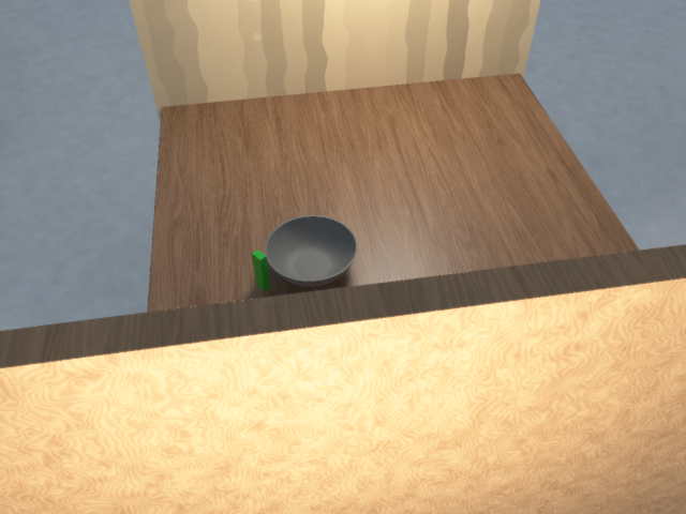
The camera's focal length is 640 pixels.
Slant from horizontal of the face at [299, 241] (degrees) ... 43
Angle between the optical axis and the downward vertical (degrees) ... 44
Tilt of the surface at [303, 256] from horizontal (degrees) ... 2
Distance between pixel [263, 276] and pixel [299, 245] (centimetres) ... 11
